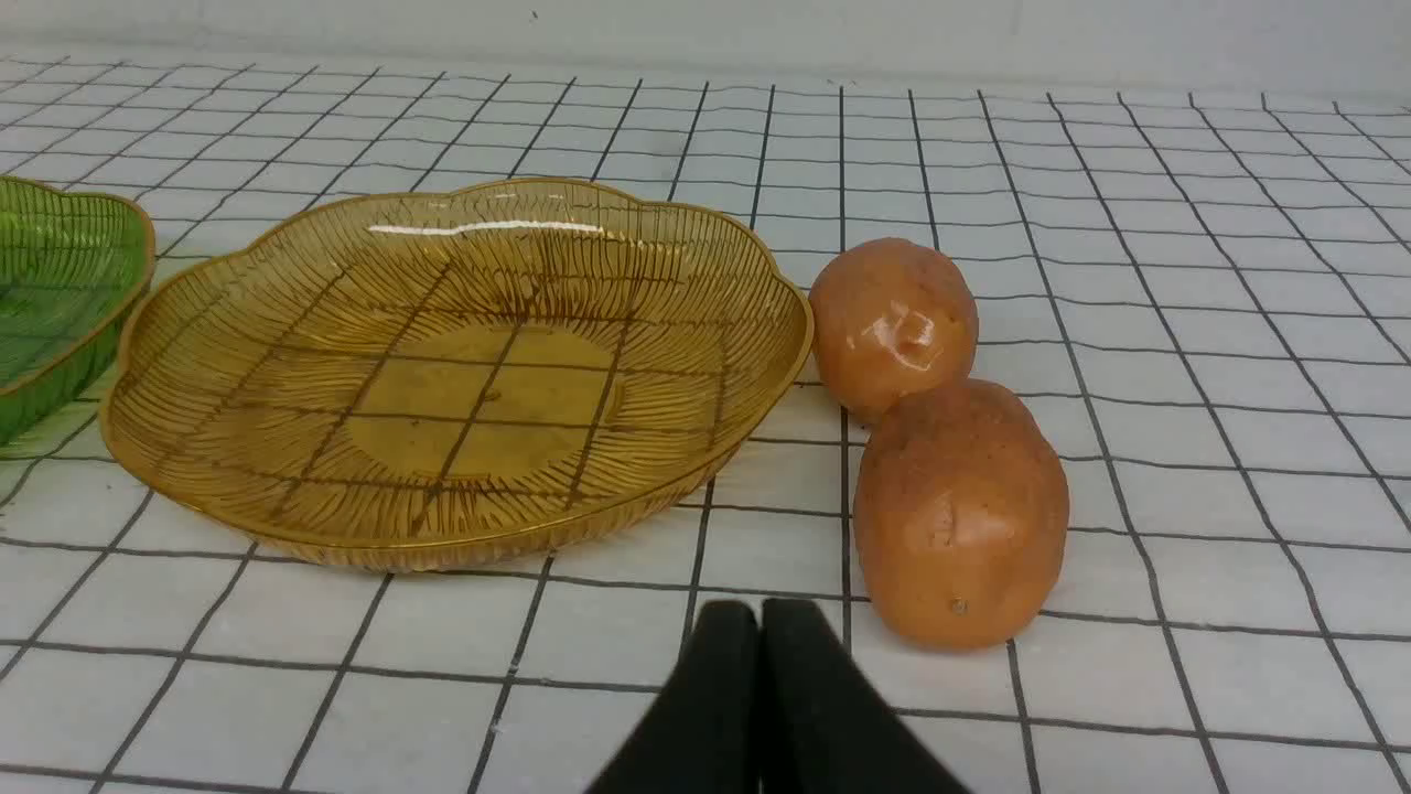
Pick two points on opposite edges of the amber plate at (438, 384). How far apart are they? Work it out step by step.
Physical span ≈ 24.2 cm
Edge pixels: (101, 416), (811, 338)
Span in the image = √((811 − 101)² + (416 − 338)²) = 714 px
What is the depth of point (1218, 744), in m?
0.28
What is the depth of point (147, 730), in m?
0.28
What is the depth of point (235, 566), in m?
0.33
